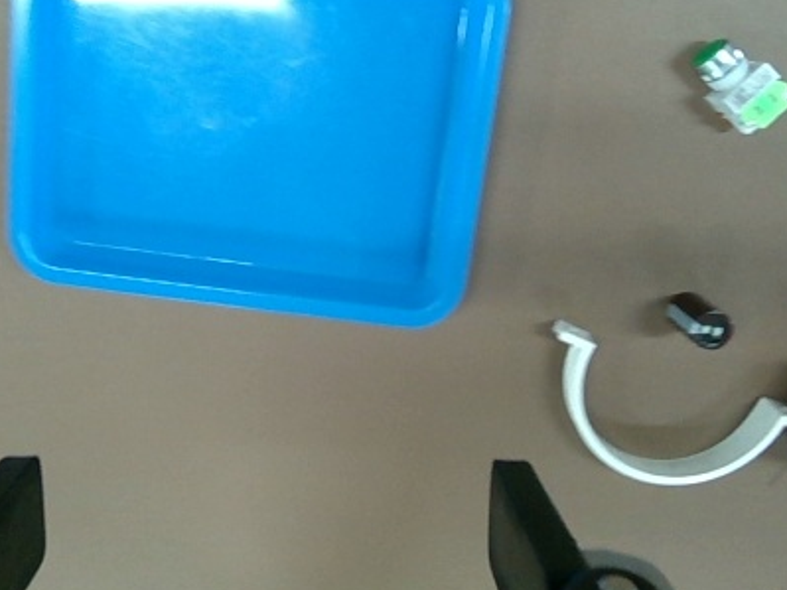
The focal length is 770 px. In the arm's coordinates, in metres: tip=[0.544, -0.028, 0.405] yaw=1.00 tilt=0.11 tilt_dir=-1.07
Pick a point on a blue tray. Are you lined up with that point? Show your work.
Blue tray: at (253, 109)
Where the gripper would land: (330, 196)
Gap right in the picture ≈ -0.054 m
Gap up in the picture ≈ 0.064 m
Picture right, in the arm's axes = (cos(yaw), sin(yaw)) = (cos(1.00), sin(1.00)) = (0.540, 0.841)
Picture up, in the arm's axes = (-sin(yaw), cos(yaw)) = (-0.841, 0.540)
Move = gap right × picture right + gap up × picture up = -0.054 × (0.540, 0.841) + 0.064 × (-0.841, 0.540) = (-0.083, -0.011) m
New position = tip + move = (0.544, -0.028) + (-0.083, -0.011) = (0.461, -0.039) m
Length of the move = √((-0.083)² + (-0.011)²) = 0.084 m
Lined up (within 0.02 m)? 0.084 ≥ 0.02, so no
